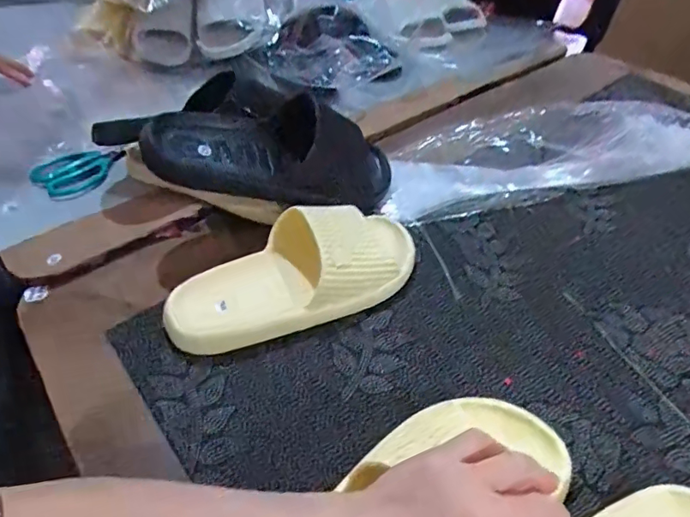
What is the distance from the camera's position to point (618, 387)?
0.436 meters

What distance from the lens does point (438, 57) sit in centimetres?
83.8

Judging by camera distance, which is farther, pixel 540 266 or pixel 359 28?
pixel 359 28

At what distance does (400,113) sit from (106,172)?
16.52 inches

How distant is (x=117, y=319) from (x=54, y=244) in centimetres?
13.6

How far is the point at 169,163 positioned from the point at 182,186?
0.034m

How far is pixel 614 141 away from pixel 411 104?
27.1 cm

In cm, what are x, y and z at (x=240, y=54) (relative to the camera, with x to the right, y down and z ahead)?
(-16.7, -32.5, 79.9)

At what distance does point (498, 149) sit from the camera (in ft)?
2.107

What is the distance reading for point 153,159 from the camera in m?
0.485

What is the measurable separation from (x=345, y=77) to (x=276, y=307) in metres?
0.399

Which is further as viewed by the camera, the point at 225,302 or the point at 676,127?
the point at 676,127

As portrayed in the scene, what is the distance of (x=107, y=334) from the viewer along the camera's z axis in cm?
43.0

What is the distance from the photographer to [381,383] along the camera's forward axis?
1.391 ft

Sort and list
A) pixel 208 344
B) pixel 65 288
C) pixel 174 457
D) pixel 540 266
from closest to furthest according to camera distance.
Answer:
pixel 174 457 → pixel 208 344 → pixel 65 288 → pixel 540 266

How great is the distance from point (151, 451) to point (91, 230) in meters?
0.269

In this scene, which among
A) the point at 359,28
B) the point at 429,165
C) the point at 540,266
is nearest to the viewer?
the point at 540,266

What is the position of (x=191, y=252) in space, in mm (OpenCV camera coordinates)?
(-157, -6, 510)

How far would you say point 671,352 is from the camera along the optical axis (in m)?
0.462

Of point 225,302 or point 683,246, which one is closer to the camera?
point 225,302

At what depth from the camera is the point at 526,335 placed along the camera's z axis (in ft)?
1.537

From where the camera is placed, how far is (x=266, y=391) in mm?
407

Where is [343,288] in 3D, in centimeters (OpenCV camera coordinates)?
(-0.2, 2.7, 45.4)
